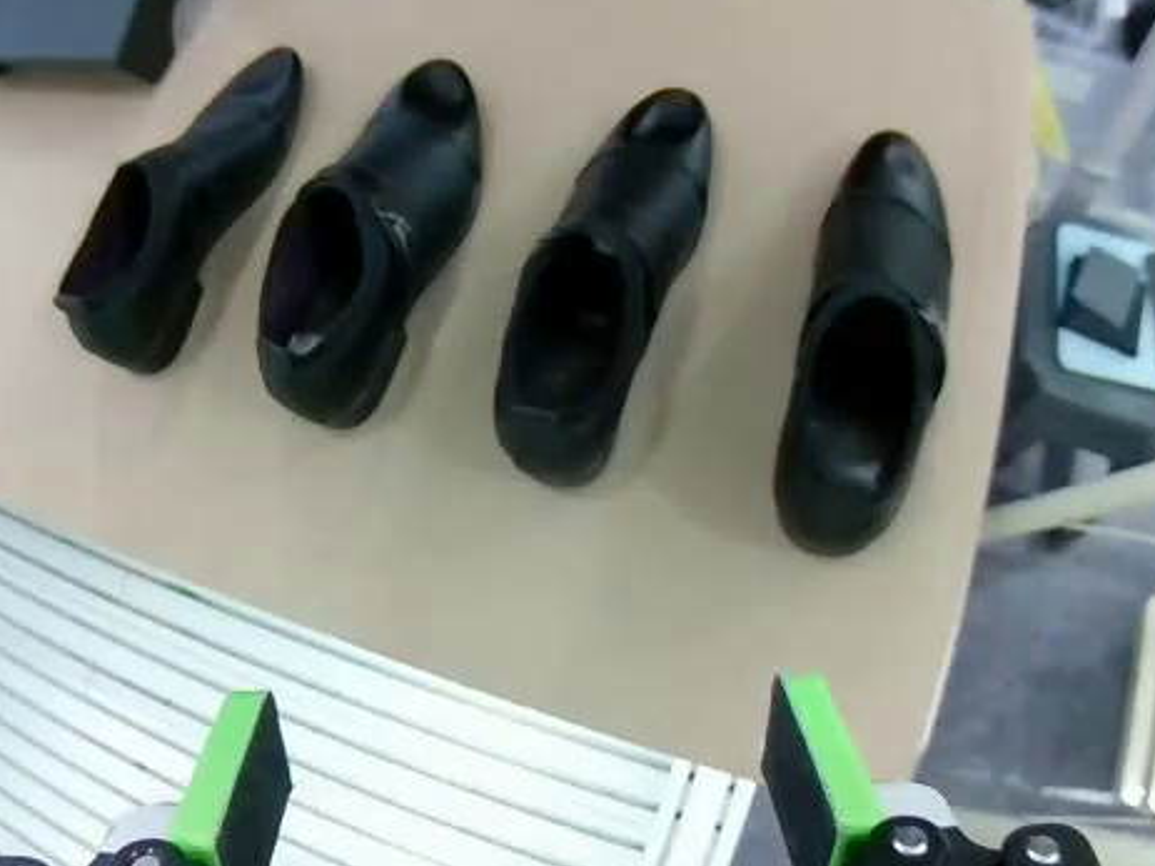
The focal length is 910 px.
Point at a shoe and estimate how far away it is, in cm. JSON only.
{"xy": [597, 278], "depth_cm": 49.9}
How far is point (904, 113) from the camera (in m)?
0.560
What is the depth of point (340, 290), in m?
0.542
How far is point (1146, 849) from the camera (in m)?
0.630
